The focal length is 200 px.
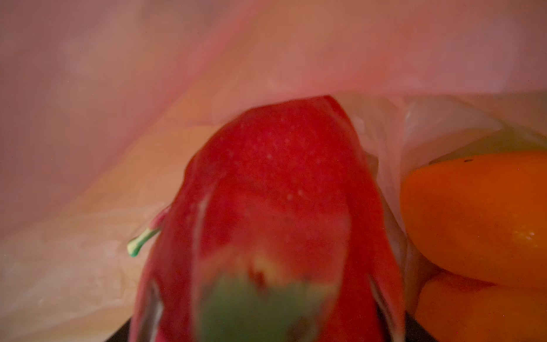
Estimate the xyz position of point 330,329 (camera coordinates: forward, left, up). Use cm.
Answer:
(5.5, -1.6, -4.0)

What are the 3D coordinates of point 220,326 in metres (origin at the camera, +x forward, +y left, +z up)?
(0.053, 0.014, -0.038)

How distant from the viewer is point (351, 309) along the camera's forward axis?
0.192 feet

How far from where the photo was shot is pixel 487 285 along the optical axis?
100mm

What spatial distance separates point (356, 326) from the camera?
0.06m

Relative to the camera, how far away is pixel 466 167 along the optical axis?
0.328 ft

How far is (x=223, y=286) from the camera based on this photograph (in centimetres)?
5.6

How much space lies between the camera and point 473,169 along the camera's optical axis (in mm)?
98

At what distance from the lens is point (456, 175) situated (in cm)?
10.1

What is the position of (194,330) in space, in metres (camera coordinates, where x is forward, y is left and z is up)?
(0.054, 0.021, -0.040)

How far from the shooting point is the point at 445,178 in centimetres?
10.3

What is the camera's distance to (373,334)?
61 mm
